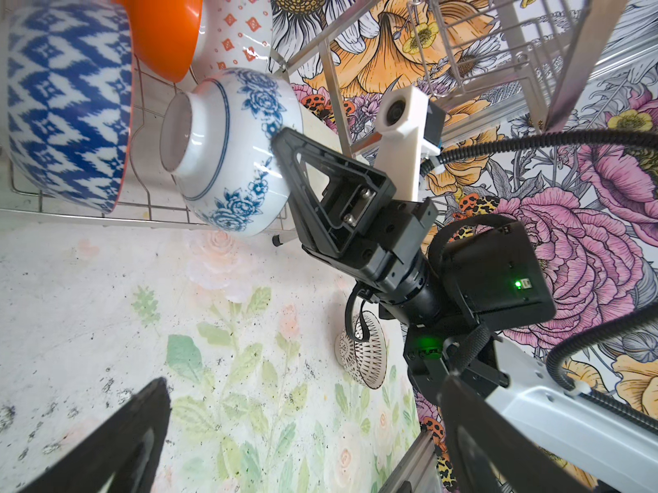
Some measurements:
<question>Check: the surface at 533,423 nearer than 120 mm to camera?</question>
<answer>No.</answer>
<question>Okay, the surface at 613,232 versus the surface at 174,474: which one's closer to the camera?</question>
<answer>surface at 174,474</answer>
<question>How far back from the lens is the surface at 52,229 (millimeters)?</question>
<answer>199</answer>
<question>Which is nearer to the camera, would you say: the surface at 464,182 or the surface at 327,351?</question>
<answer>surface at 327,351</answer>
<question>What is the Euclidean distance between the surface at 464,182 and the surface at 174,474 (millimeters)?</question>
<answer>840</answer>
<question>What distance is there between the surface at 613,232 and the surface at 327,351 (millimeters)?</question>
<answer>654</answer>
<question>Is it more than 100 mm from the camera to the surface at 400,305?</question>
<answer>Yes.</answer>
